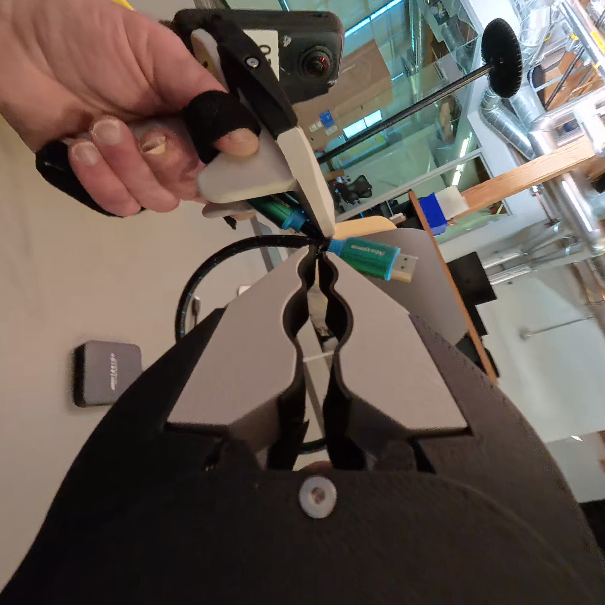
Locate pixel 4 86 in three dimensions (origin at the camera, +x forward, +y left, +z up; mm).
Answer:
(146, 139, 102)

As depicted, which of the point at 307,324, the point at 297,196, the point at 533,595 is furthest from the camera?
the point at 307,324

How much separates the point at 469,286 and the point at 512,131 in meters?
2.552

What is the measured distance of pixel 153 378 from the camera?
0.251 ft

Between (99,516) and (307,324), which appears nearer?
(99,516)

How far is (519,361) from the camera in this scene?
418.8 centimetres

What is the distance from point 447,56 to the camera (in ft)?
10.110

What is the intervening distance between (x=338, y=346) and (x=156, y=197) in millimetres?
153

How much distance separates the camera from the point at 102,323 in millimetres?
346

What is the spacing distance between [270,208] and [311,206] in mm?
24

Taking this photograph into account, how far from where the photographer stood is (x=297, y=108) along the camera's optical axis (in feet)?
12.242

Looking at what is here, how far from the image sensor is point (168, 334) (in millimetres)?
421

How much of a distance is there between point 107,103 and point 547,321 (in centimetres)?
520.2

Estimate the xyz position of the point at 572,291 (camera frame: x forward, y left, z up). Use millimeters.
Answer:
(3956, -3573, 174)

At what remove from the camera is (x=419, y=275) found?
0.708 metres

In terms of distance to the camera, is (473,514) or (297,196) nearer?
(473,514)

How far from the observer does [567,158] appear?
7.851 feet

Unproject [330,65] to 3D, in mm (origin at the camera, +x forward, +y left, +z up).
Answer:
(215, -21, 174)

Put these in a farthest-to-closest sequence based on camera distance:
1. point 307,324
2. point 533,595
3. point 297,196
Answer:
point 307,324
point 297,196
point 533,595

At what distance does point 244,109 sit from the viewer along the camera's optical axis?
0.496 feet
